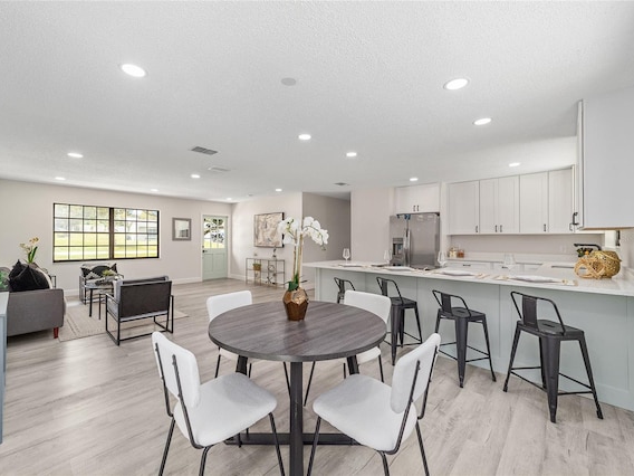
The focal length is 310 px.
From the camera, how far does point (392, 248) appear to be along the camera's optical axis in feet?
21.6

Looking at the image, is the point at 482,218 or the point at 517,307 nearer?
the point at 517,307

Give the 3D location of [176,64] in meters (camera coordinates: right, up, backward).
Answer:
(-0.92, 1.13, -1.95)

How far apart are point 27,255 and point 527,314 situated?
8.31 m

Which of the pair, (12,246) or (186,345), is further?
(12,246)

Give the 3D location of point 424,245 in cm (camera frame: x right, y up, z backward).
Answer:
(214, -15, -622)

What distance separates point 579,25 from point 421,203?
481 centimetres

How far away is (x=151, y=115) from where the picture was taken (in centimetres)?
274

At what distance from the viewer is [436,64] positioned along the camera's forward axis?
6.61ft

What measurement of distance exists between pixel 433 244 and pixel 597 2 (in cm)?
483

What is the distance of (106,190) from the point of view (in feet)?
22.8

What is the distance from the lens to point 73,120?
9.18ft

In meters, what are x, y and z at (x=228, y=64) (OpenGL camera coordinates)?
(-0.58, 1.13, -1.97)

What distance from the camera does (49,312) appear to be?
3.66 metres

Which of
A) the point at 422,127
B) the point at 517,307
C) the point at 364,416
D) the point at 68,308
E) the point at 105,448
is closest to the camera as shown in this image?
the point at 364,416

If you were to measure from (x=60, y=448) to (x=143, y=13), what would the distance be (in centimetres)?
255

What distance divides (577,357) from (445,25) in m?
2.77

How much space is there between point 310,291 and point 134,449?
5.86 metres

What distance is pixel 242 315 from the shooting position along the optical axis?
202cm

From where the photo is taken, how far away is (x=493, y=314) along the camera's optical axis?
3.08 m

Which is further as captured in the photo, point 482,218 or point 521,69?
point 482,218

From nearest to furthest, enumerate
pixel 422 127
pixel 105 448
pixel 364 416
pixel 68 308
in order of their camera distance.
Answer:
1. pixel 364 416
2. pixel 105 448
3. pixel 422 127
4. pixel 68 308

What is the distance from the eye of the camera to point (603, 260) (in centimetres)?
296
